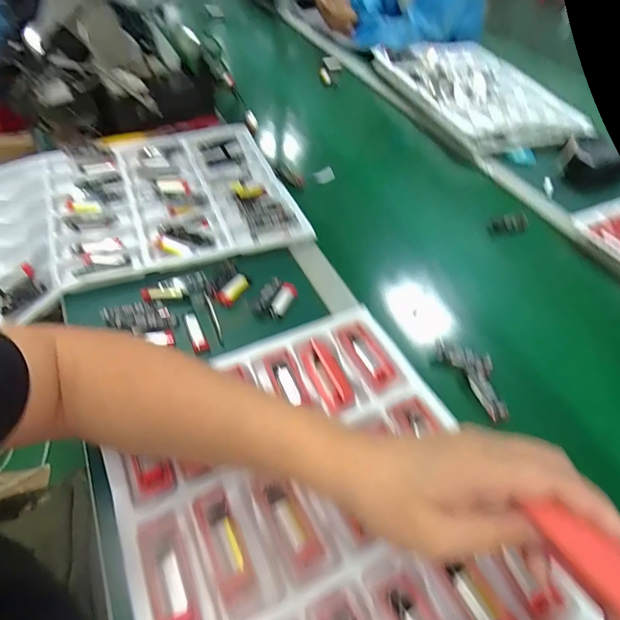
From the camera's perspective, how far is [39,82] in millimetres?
699

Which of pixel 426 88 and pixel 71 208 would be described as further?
pixel 426 88

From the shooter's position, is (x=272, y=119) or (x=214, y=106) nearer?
(x=214, y=106)

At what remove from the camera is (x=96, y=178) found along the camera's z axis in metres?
0.673

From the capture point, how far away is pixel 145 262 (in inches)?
21.58

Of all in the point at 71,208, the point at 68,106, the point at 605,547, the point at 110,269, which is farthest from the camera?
the point at 68,106

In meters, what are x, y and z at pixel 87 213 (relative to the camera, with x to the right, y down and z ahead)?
(-0.322, -0.139, 0.619)

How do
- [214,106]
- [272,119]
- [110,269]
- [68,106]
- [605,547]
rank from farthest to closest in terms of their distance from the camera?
[272,119], [214,106], [68,106], [110,269], [605,547]

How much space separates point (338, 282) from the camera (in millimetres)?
627

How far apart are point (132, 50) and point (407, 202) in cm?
73.5

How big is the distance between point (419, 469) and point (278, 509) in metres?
0.172

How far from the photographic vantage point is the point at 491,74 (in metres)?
1.063

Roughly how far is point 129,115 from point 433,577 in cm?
85.5

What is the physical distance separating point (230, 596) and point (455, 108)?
0.979 m

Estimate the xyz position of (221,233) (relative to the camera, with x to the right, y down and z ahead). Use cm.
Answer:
(-12.5, -10.7, 60.0)

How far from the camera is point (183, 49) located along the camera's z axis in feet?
2.689

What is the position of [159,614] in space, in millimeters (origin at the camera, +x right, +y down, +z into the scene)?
(-110, 222, 312)

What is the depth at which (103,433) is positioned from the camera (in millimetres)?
312

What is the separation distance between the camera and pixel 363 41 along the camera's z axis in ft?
4.516

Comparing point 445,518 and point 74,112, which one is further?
point 74,112

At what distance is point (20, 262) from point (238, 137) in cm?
40.4

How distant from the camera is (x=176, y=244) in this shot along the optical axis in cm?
58.0
